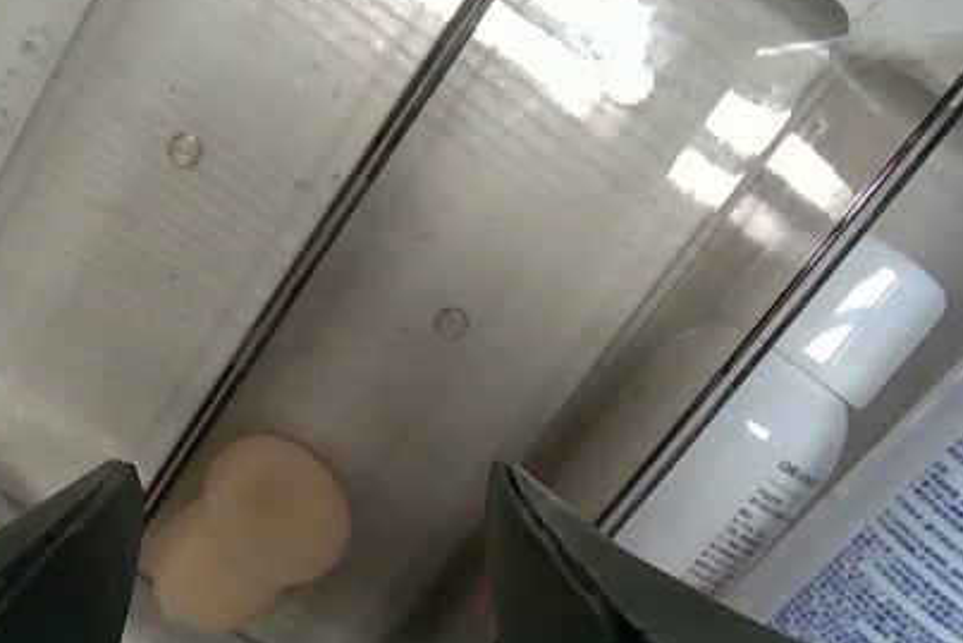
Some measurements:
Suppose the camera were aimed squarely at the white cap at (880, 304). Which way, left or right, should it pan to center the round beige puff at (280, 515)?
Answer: left
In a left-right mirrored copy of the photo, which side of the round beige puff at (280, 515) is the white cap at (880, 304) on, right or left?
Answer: left
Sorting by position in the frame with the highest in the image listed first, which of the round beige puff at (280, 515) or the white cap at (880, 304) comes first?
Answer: the white cap
